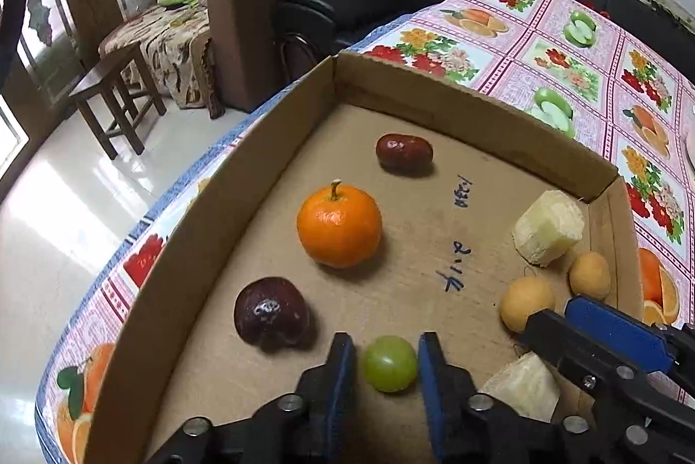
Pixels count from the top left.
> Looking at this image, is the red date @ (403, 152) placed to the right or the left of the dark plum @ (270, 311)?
right
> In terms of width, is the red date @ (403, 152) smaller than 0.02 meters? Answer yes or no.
no
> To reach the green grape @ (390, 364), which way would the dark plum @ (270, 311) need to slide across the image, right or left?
right
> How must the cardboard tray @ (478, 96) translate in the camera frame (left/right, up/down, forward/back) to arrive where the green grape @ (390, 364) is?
left: 0.053 meters, then down: 0.134 meters, then back: 0.057 meters
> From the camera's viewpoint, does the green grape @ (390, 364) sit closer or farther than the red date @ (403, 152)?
closer
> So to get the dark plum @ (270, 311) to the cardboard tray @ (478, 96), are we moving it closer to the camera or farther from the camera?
farther
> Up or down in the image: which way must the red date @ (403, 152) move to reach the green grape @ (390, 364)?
down
